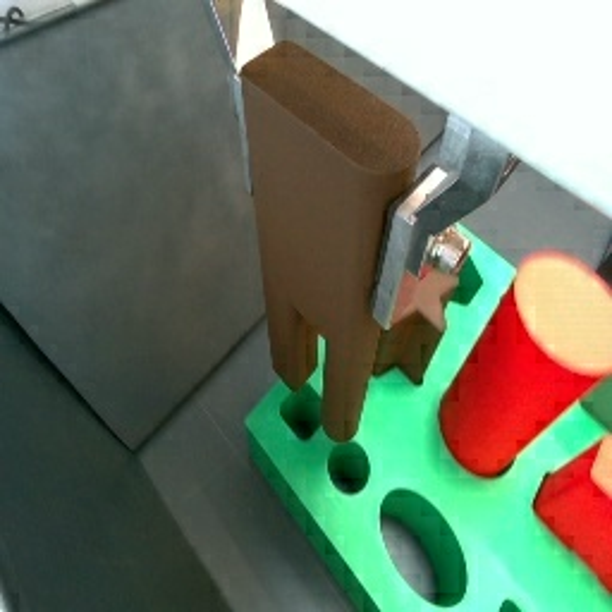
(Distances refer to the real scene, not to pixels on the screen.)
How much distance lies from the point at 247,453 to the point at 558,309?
0.701 feet

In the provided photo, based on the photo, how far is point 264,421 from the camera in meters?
0.246

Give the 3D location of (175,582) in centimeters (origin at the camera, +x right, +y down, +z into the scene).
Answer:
(-6.9, 11.5, 20.8)

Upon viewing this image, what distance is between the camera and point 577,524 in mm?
205

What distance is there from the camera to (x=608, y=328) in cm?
16.5

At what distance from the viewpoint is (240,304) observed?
0.323m

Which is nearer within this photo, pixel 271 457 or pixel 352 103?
pixel 352 103

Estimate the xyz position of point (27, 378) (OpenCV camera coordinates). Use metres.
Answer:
(-0.157, 0.031, 0.214)

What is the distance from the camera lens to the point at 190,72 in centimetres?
28.8

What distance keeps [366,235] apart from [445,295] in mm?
138

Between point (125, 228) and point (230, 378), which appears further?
point (230, 378)

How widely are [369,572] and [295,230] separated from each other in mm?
152

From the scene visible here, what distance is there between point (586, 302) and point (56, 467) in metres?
0.260

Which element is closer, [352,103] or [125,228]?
[352,103]

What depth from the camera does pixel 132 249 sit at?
26.9 cm

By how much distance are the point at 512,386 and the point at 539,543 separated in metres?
0.092

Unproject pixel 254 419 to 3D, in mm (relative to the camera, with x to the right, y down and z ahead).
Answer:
(-29, 55, 247)

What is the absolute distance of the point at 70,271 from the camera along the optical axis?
0.814 ft

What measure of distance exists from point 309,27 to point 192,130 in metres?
0.145

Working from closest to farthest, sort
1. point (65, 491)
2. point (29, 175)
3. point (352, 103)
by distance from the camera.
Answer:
point (352, 103) < point (65, 491) < point (29, 175)

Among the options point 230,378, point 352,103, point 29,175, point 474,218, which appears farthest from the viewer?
point 474,218

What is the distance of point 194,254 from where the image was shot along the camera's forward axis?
29.6 centimetres

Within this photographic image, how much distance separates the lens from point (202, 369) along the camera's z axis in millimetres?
306
